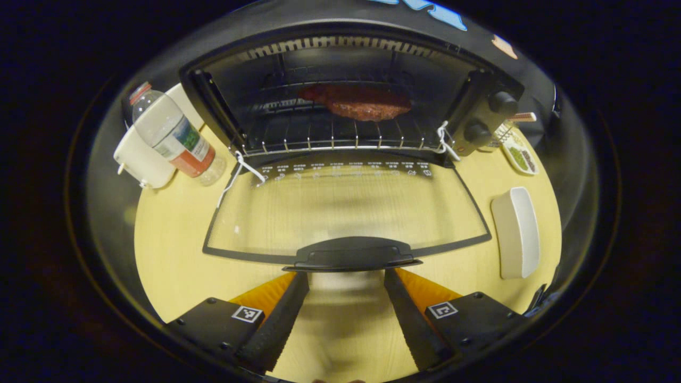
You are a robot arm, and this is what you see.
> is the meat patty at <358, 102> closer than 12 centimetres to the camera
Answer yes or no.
no
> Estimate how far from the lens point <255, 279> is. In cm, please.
15.4 centimetres.
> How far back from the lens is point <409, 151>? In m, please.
Point <409, 151> sits about 0.198 metres away.
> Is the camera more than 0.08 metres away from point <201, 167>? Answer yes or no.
yes
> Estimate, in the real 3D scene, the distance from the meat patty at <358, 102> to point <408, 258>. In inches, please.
Around 7.5 inches.
